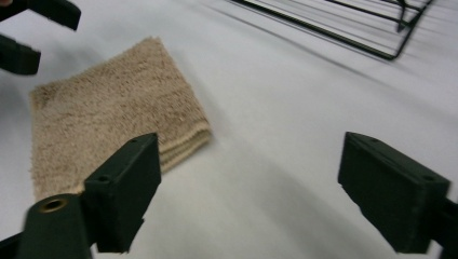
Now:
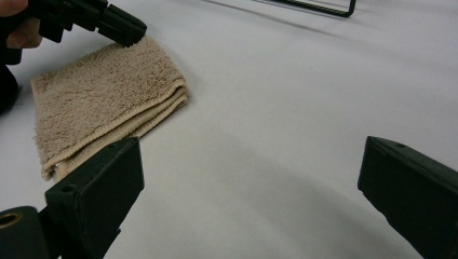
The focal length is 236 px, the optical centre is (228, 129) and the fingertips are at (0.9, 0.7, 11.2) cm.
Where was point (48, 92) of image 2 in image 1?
[47, 110]
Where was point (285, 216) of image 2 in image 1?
out of view
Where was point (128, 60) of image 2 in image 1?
[141, 84]
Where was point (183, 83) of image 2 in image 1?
[206, 126]
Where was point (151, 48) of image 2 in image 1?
[170, 72]
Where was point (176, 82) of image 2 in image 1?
[198, 124]
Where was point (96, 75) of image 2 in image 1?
[104, 96]
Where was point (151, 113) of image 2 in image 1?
[169, 155]
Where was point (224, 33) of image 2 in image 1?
[252, 60]
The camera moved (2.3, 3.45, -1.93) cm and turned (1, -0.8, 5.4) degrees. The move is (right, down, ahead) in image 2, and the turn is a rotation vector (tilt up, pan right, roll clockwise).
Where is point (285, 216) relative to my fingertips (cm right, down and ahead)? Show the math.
Same point in image 1: out of view, so can't triangulate
Depth ≈ 12.6 cm
Right of the camera = (x - centre x) * depth / focal length = (285 - 228) * 12.6 / 236 = 3.0 cm
Down from the camera = (y - centre y) * depth / focal length = (216 - 129) * 12.6 / 236 = 4.6 cm
Offset = (right, down, depth) - fingertips = (3.0, 4.6, 12.6) - (0.9, 0.7, 11.2) = (2.1, 3.9, 1.4) cm
Between the fingers? no
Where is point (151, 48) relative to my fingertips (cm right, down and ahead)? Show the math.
Same point in image 1: (170, 72)
Lens distortion: small
Without the rotation = (170, 72) rotated by (-1, 0.8, -5.4) degrees = (169, 82)
Shift in y = 82 - 48 = 34 px
Pixels from centre = 82 - 129 = -47 px
Depth = (focal length * move down - pixels from centre * move ahead) / shift = (236 * 3.45 - (-47) * (-1.93)) / 34 = (814.2 - 90.71) / 34 = 723.49 / 34 = 21.3 cm
Right of the camera = (x - centre x) * depth / focal length = (151 - 228) * 21.3 / 236 = -6.9 cm
Down from the camera = (y - centre y) * depth / focal length = (48 - 129) * 21.3 / 236 = -7.3 cm
Offset = (right, down, depth) - fingertips = (-6.9, -7.3, 21.3) - (0.9, 0.7, 11.2) = (-7.8, -8.0, 10.1) cm
Between the fingers? no
